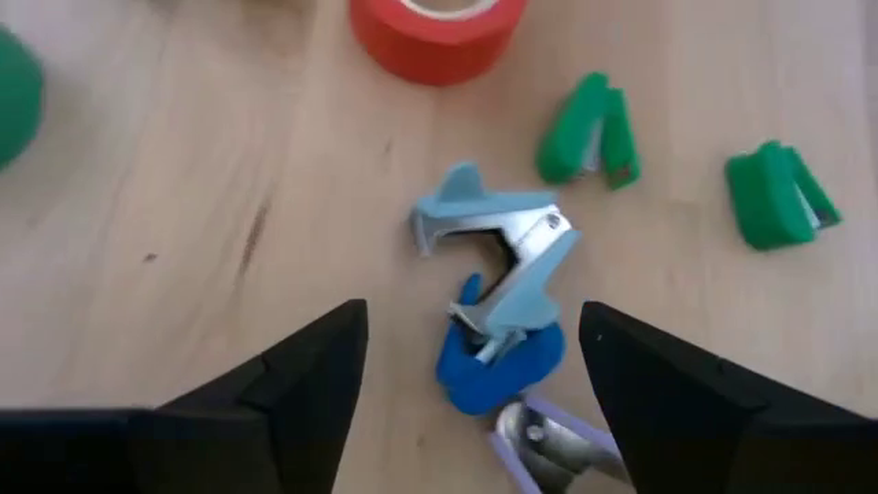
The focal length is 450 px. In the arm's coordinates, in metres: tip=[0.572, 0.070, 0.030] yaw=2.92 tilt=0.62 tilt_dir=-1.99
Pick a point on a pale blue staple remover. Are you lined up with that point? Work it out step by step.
Pale blue staple remover: at (539, 275)
Going straight down, the gripper lands at: (457, 330)
Offset right in the picture ≈ 0.024 m
Offset up in the picture ≈ 0.017 m
Picture right, in the arm's axes = (cos(yaw), sin(yaw)) = (cos(2.92), sin(2.92)) = (-0.976, 0.220)
Picture up, in the arm's axes = (-sin(yaw), cos(yaw)) = (-0.220, -0.976)
Move = offset right × picture right + offset up × picture up = 0.024 × (-0.976, 0.220) + 0.017 × (-0.220, -0.976) = (-0.027, -0.011) m
New position = tip + move = (0.572, 0.070) + (-0.027, -0.011) = (0.545, 0.059) m
Distance to move = √((-0.027)² + (-0.011)²) = 0.029 m
Lined up (within 0.02 m)? 0.029 ≥ 0.02, so no
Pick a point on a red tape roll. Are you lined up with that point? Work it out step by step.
Red tape roll: at (438, 25)
Going straight down, the gripper lands at: (457, 330)
Offset right in the picture ≈ -0.010 m
Offset up in the picture ≈ 0.093 m
Picture right, in the arm's axes = (cos(yaw), sin(yaw)) = (cos(2.92), sin(2.92)) = (-0.976, 0.220)
Picture up, in the arm's axes = (-sin(yaw), cos(yaw)) = (-0.220, -0.976)
Move = offset right × picture right + offset up × picture up = -0.010 × (-0.976, 0.220) + 0.093 × (-0.220, -0.976) = (-0.011, -0.093) m
New position = tip + move = (0.572, 0.070) + (-0.011, -0.093) = (0.561, -0.023) m
Distance to move = √((-0.011)² + (-0.093)²) = 0.094 m
Lined up (within 0.02 m)? 0.094 ≥ 0.02, so no
